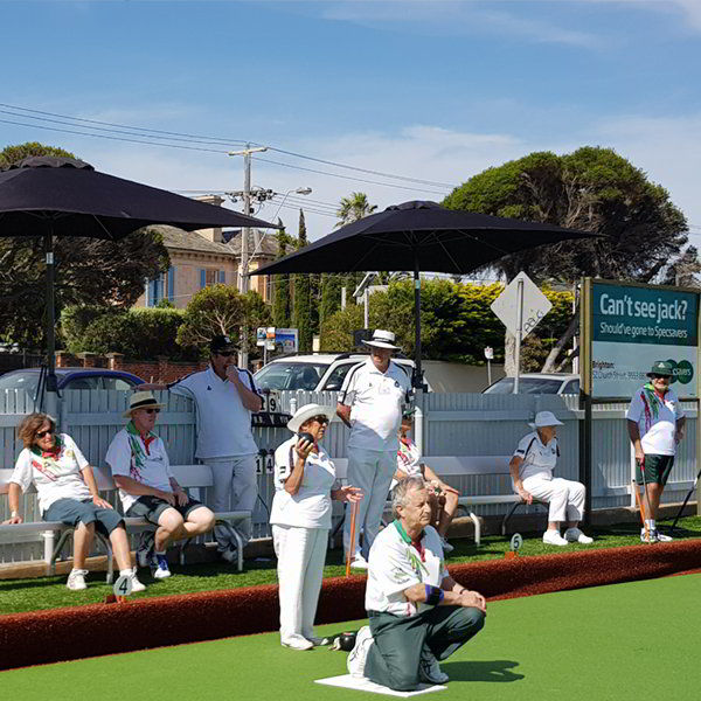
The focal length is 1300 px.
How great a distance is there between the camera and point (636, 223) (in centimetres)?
6050

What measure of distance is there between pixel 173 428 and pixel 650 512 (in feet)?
15.7

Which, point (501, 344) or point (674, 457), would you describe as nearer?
point (674, 457)

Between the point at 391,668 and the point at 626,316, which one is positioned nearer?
the point at 391,668

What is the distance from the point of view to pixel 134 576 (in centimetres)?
855

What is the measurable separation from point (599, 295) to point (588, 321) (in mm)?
374

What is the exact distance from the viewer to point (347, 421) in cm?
1026

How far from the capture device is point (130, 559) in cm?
843

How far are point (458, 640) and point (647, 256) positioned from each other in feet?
181

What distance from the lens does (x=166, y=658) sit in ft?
24.1

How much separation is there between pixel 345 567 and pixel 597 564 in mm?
2127

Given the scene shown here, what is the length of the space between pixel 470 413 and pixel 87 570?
15.1ft

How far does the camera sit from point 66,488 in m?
8.78

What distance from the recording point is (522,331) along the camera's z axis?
14680 mm

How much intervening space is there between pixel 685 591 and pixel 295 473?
13.8ft

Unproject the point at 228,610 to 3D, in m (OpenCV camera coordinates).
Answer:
(-0.75, 1.59, 7.96)

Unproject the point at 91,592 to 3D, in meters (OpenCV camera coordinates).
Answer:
(-1.67, 1.57, 8.42)

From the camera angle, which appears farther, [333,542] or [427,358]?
[427,358]

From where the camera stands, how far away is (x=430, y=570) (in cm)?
654

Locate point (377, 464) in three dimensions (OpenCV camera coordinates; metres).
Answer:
(0.21, 0.89, 10.15)

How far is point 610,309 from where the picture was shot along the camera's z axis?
1344 centimetres

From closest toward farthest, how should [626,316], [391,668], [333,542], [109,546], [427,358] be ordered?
[391,668] < [109,546] < [333,542] < [626,316] < [427,358]

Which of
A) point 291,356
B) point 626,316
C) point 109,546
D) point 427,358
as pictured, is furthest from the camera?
point 427,358
